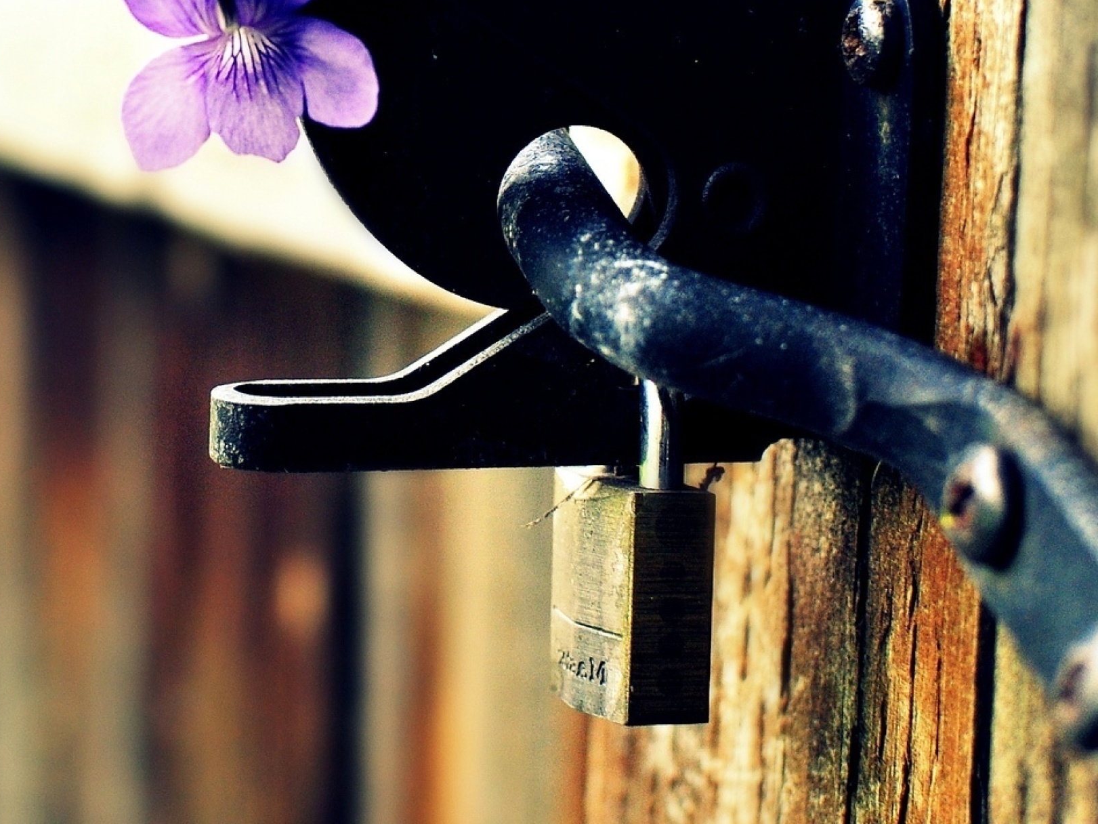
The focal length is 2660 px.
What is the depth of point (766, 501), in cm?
28.1
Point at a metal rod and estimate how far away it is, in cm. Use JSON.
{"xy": [660, 440], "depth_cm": 25.4}
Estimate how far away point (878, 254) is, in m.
0.251
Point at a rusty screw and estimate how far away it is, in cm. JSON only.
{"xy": [983, 505], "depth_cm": 21.9}
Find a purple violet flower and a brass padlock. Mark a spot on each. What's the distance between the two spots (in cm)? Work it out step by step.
Purple violet flower: at (242, 38), depth ~ 23.8 cm
Brass padlock: at (633, 588), depth ~ 25.0 cm
Difference across the image ~ 6.3 cm
Depth difference = 25.0 - 23.8 = 1.2 cm
Distance = sqrt(difference across the image**2 + depth difference**2) = sqrt(6.3**2 + 1.2**2) = 6.4 cm
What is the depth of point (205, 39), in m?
0.241
